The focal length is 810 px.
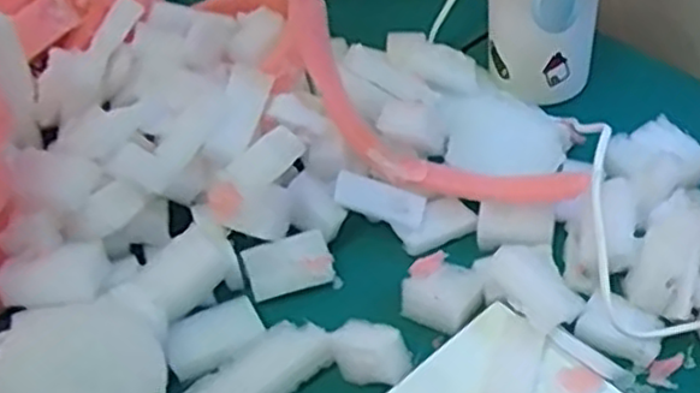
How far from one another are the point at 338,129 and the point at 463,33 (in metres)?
0.18

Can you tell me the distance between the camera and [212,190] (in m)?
0.52

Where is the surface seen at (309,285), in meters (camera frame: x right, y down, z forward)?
(-0.022, 0.054, 0.490)

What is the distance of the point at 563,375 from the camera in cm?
41.7

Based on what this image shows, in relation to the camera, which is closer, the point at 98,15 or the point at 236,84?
the point at 236,84

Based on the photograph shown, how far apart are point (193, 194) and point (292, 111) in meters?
0.08

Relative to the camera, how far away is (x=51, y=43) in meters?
0.61

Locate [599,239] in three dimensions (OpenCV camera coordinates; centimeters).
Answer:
(14.2, 2.4, 44.2)

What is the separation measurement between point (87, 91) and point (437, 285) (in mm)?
282

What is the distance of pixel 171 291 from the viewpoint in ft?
1.54

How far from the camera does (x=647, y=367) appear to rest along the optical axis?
0.42 metres

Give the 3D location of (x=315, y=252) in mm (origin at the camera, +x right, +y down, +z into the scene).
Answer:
(-19, 35, 496)

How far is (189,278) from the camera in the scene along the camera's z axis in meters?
0.48

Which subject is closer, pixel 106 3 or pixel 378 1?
pixel 106 3

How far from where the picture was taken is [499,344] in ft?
1.43

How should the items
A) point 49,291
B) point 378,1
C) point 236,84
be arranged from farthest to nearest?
point 378,1 > point 236,84 > point 49,291

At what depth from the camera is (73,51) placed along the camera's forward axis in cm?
60.1

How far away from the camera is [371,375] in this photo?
43.1 cm

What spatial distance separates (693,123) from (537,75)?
136 mm

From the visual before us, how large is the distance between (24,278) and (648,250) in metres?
0.35

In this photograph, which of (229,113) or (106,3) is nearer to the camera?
(229,113)

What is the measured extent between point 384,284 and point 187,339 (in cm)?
13.0

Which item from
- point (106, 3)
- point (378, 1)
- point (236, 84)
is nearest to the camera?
point (236, 84)
